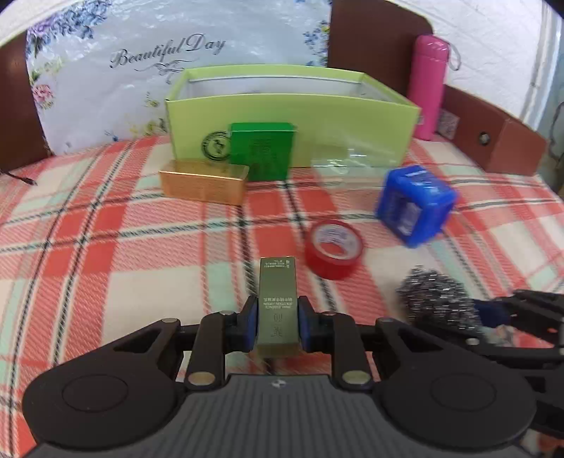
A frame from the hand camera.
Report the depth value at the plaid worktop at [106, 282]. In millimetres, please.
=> Around 170 mm
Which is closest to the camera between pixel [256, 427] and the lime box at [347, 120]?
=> Pixel [256, 427]
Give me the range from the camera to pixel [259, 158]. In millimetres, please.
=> Around 246 mm
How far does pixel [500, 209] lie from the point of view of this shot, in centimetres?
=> Around 28.2 cm
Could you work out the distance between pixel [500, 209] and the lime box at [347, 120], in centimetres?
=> Around 27.2 cm
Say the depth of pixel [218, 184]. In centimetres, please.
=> Around 22.4 cm
